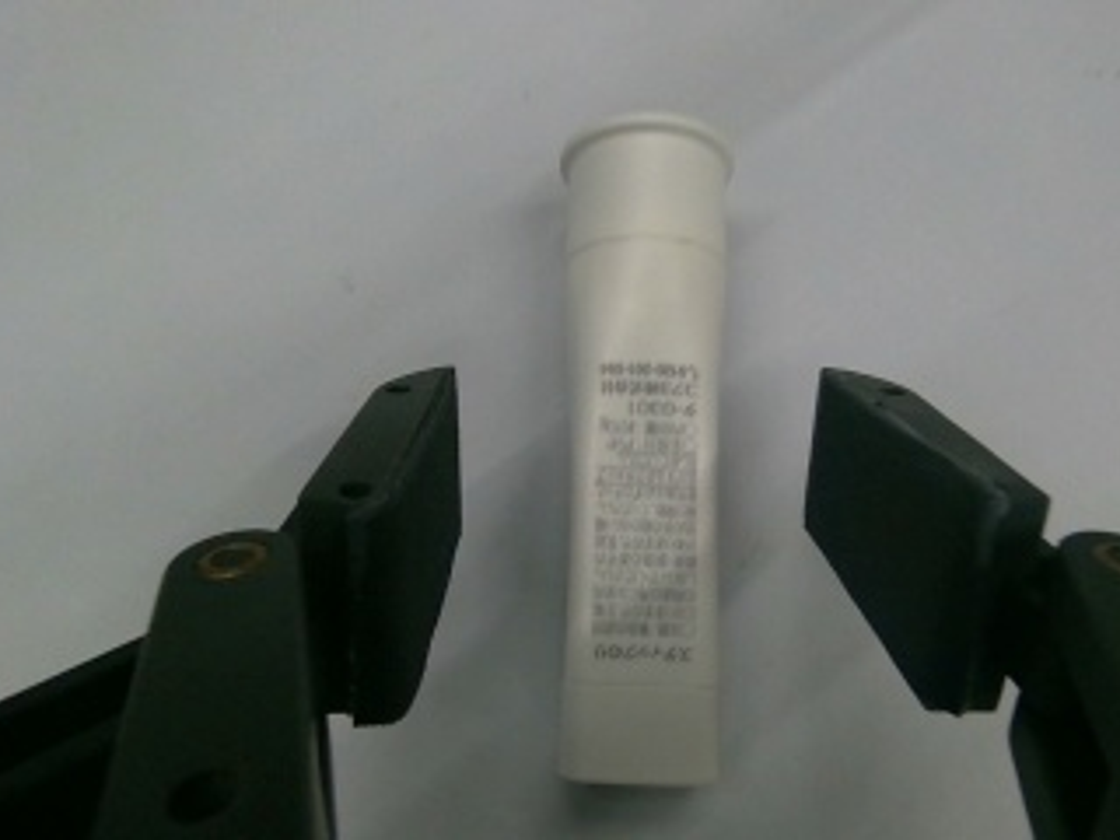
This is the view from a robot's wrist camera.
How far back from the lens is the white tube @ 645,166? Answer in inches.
4.2 in.
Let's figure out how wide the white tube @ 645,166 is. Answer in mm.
19 mm.
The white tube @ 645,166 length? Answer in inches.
3.5 in.
